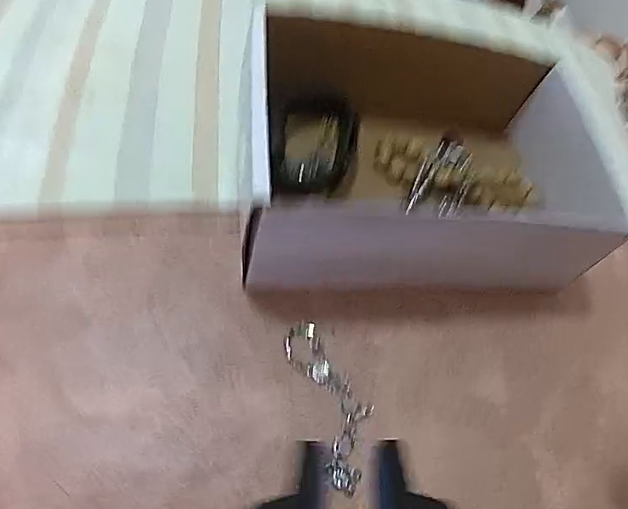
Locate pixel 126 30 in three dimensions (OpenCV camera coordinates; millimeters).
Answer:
(-124, -151, 307)

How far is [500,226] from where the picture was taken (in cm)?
20.3

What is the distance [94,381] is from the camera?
7.92 inches

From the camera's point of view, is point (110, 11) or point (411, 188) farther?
point (110, 11)

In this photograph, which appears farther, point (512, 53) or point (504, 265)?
point (512, 53)

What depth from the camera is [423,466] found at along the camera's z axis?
0.211 meters

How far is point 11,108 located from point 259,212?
0.192 metres

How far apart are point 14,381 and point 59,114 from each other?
15.2 centimetres

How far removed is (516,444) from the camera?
8.86 inches

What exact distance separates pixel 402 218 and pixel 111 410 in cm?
13.9

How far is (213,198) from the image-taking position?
25.7 cm

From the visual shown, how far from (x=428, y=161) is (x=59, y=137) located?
0.666ft

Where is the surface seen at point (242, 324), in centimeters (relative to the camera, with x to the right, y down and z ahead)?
(-3.1, 3.0, 22.8)

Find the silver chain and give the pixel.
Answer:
(320,369)

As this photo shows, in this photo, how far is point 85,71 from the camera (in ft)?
0.930

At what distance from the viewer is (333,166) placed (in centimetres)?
26.2

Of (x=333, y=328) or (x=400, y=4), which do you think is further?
(x=400, y=4)

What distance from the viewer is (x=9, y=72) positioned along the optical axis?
0.273 meters
